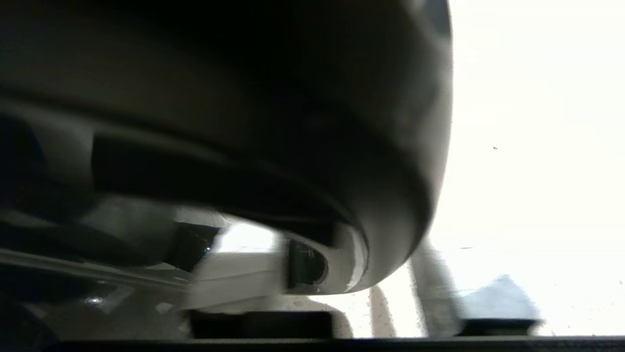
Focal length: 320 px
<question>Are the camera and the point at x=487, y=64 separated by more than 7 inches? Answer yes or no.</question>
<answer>Yes.</answer>
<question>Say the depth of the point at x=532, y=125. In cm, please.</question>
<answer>~23.9 centimeters.</answer>
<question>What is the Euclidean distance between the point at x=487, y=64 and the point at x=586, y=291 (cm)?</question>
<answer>~18.2 centimeters.</answer>
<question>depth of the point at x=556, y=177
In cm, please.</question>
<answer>~22.4 centimeters.</answer>
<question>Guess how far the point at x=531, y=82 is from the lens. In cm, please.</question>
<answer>~25.4 centimeters.</answer>
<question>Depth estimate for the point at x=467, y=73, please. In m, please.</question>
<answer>~0.256 meters.</answer>
